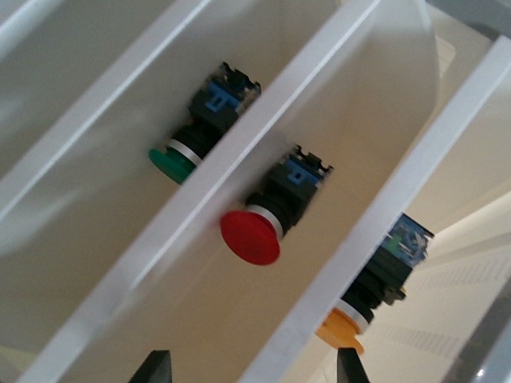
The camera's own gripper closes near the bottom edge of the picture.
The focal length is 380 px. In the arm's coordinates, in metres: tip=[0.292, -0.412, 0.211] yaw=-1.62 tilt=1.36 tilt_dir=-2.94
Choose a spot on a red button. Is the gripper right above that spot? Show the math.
Red button: at (249, 233)
Spot straight below the gripper: (56, 192)
Gap right in the image ≈ 0.047 m
Gap up in the image ≈ -0.031 m
Image right, in the arm's axes = (cos(yaw), sin(yaw)) = (cos(-1.62), sin(-1.62)) = (-0.049, -0.999)
Image up, in the arm's axes = (-sin(yaw), cos(yaw)) = (0.999, -0.049)
Move = gap right × image right + gap up × image up = 0.047 × (-0.049, -0.999) + (-0.031) × (0.999, -0.049) = (-0.033, -0.045) m
Goal = tip + move = (0.292, -0.412) + (-0.033, -0.045) = (0.259, -0.457) m
Length of the move = √((-0.033)² + (-0.045)²) = 0.056 m
Lined up (within 0.02 m)? 0.056 ≥ 0.02, so no
